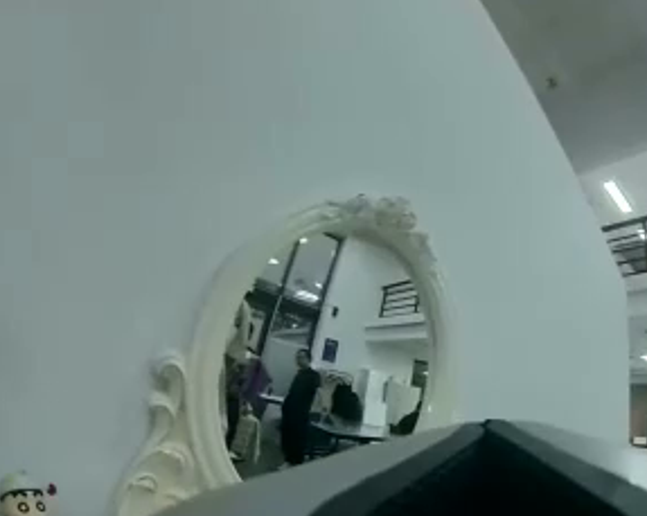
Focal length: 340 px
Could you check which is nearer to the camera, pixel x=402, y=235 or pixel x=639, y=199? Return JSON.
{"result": "pixel x=402, y=235"}
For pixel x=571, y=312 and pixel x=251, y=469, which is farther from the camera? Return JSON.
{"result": "pixel x=571, y=312"}
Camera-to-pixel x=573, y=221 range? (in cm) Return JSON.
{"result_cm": 126.9}
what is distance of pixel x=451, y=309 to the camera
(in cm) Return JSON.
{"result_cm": 76.0}
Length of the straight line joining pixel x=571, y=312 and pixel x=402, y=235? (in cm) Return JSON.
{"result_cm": 89.0}
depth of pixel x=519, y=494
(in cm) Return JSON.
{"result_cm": 7.2}
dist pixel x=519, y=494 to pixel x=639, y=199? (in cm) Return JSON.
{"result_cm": 550.4}
